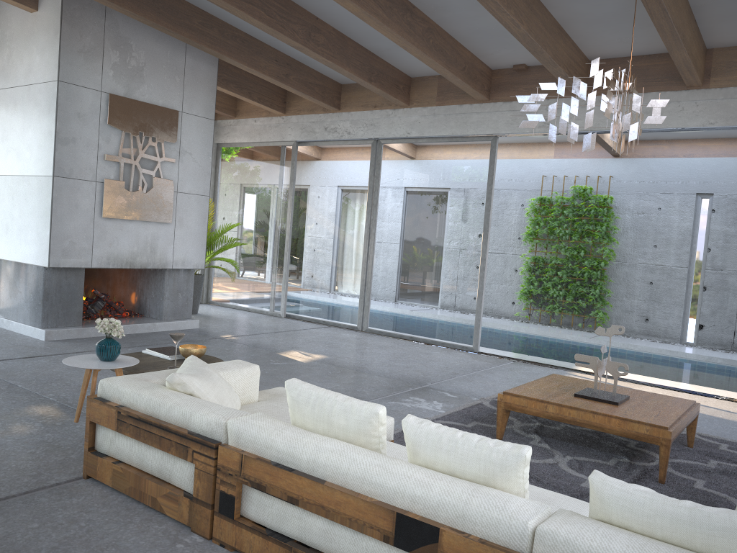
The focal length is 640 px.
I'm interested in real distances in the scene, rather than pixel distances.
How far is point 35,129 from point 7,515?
5137 millimetres

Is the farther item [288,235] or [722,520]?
[288,235]

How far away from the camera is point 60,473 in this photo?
10.8ft

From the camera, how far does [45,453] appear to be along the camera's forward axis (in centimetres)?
353

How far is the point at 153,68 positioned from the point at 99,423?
17.6 ft

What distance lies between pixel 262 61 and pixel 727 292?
25.9 feet

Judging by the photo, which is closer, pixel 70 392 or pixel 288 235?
pixel 70 392

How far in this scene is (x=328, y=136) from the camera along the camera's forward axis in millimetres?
9362

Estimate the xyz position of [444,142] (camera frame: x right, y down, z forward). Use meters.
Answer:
(1.00, -1.76, 8.39)

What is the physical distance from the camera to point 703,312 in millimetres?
10307

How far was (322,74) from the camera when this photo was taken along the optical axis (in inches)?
347

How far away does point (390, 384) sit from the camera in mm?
5908

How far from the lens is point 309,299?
9.76m

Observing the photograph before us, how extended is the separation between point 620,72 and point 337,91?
20.2 ft

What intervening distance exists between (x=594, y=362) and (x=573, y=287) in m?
7.11

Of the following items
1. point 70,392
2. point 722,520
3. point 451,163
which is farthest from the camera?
point 451,163

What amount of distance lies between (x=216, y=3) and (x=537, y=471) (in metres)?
4.92

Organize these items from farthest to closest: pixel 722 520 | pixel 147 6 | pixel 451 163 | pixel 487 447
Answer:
pixel 451 163 → pixel 147 6 → pixel 487 447 → pixel 722 520

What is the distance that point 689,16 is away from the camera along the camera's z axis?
5.65 metres

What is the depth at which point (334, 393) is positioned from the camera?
265cm

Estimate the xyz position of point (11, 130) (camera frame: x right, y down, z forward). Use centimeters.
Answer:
(-394, -161, 706)

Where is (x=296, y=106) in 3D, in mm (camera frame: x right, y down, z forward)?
(-1087, -2584, 9689)
